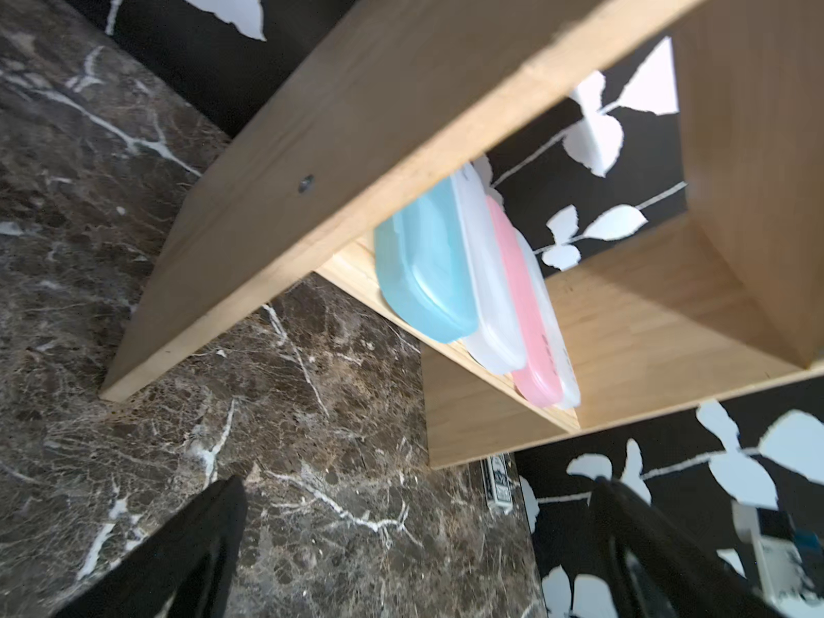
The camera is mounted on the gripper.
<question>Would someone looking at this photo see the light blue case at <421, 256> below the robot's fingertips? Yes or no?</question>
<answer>No.</answer>
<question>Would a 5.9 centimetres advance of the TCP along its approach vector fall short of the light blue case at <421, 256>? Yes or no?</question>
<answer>yes</answer>
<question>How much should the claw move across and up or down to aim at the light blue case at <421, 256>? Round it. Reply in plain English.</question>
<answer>You'd go 0 centimetres left and 3 centimetres up.</answer>
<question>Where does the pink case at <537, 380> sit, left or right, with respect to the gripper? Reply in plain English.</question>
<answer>Right, judging by the image.</answer>
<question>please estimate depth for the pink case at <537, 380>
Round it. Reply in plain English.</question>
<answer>Around 27 centimetres.</answer>
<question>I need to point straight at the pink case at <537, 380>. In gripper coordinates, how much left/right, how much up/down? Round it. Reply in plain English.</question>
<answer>Shift 9 centimetres right and 9 centimetres down.</answer>
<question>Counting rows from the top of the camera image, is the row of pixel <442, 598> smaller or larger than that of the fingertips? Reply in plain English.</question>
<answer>The row number is larger for pixel <442, 598>.</answer>
